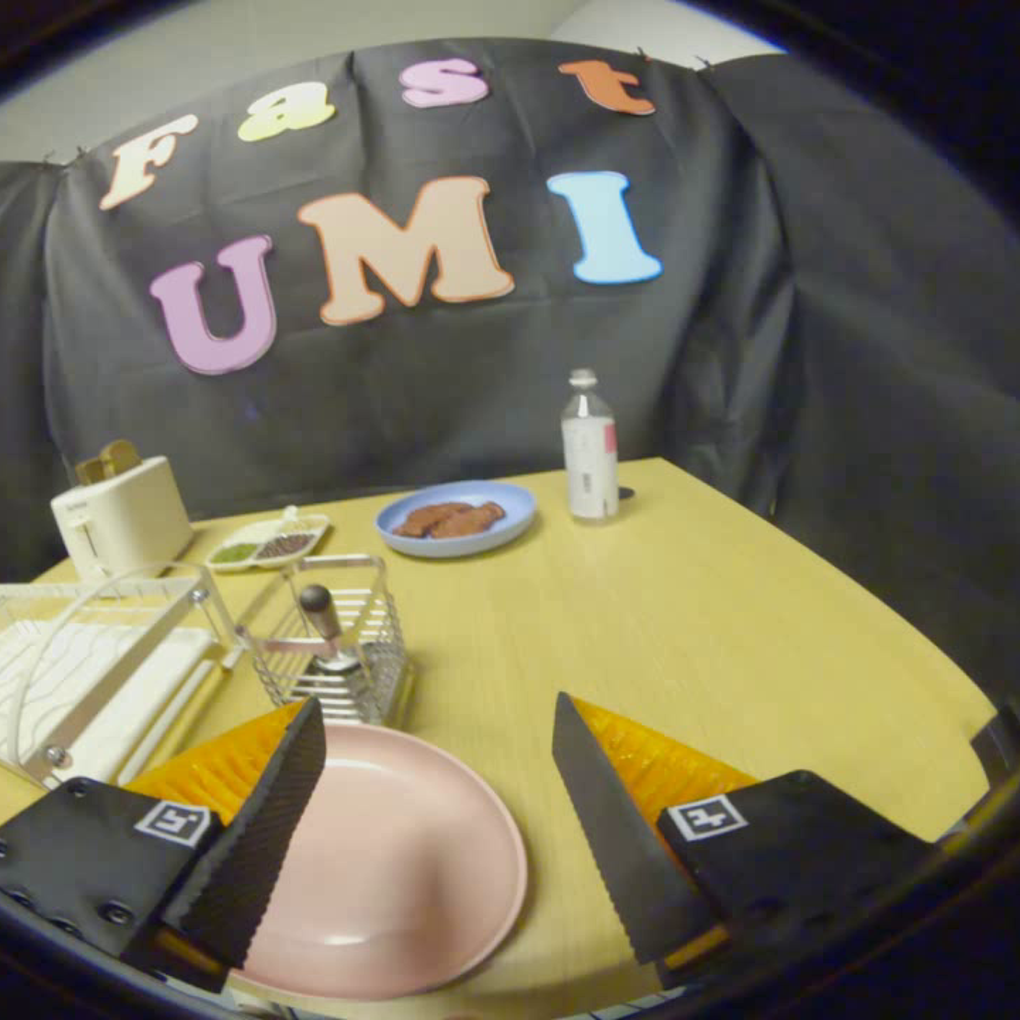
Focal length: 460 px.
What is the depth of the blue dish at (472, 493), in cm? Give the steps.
True size: about 20.5 cm
Edges: (377, 529), (536, 509)
Apparent size = sqrt((536 - 377)^2 + (529 - 509)^2) = 160 px
Depth = focal length * true size / apparent size = 460 * 20.5 / 160 = 58.9 cm
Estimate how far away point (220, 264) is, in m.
0.69
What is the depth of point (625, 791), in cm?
8.1
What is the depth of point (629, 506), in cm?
57.1
